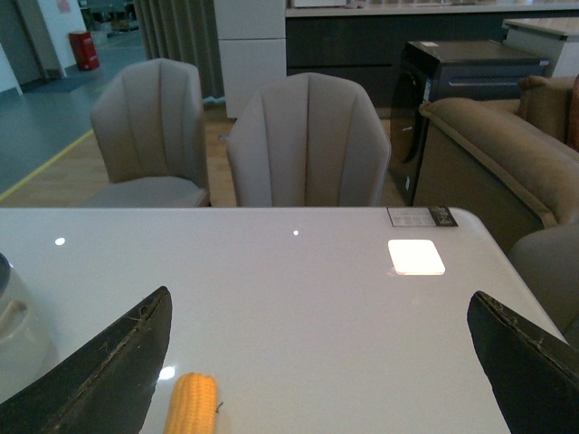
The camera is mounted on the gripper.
Estimate the camera's range to the surface at (423, 96). Give it in centimetres. Answer in a sentence.
Measured from the camera, the surface at (423, 96) is 184.6 centimeters away.
So how far is the surface at (192, 337) from the surface at (526, 296) (centimetres)? Answer in a sentence.
Between the surface at (192, 337) and the surface at (526, 296), the distance is 53.4 centimeters.
Please give distance of the surface at (423, 96) from the surface at (317, 100). Give it in centimetres. Answer in a sentence.
The vector from the surface at (423, 96) to the surface at (317, 100) has a length of 105.9 centimeters.
What distance separates the surface at (243, 339) from the camera (centimetres)? Answer in a sentence.
The surface at (243, 339) has a depth from the camera of 50.8 centimeters.
How far away from the viewer does the surface at (317, 100) sit (centimetres)? Use a full sentence.
The camera's distance to the surface at (317, 100) comes out to 103.3 centimeters.
